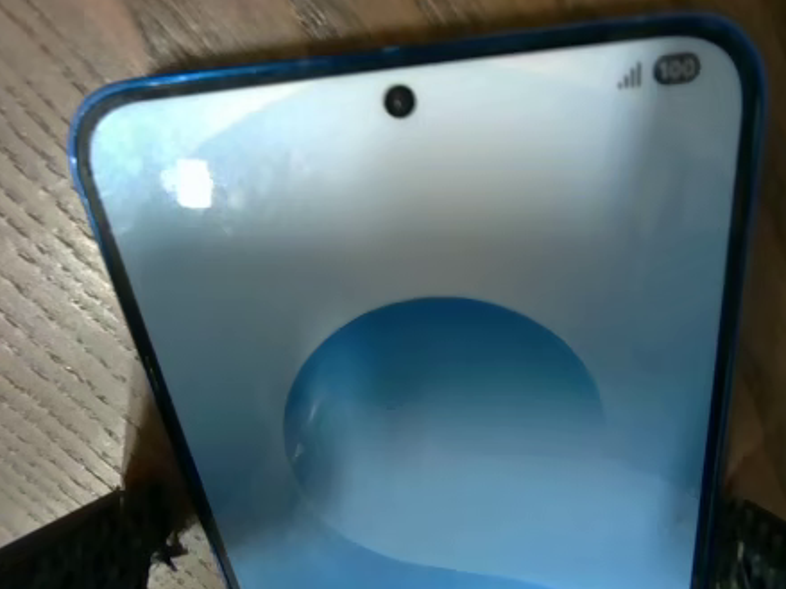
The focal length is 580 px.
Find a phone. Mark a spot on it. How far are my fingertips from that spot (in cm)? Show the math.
Where the fingertips would meet: at (426, 526), depth ≈ 9.5 cm
Phone: at (421, 230), depth ≈ 7.1 cm
Ahead = object depth - fingertip depth = 7.1 - 9.5 = -2.4 cm
Right of the fingertips ≈ 0.0 cm
Down from the fingertips ≈ -4.5 cm
Distance = sqrt(ahead^2 + right^2 + down^2) = sqrt((-2.4)^2 + 0.0^2 + (-4.5)^2) = 5.1 cm
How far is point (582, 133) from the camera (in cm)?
6.7
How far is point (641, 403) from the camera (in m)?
0.081
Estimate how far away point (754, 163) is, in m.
0.070
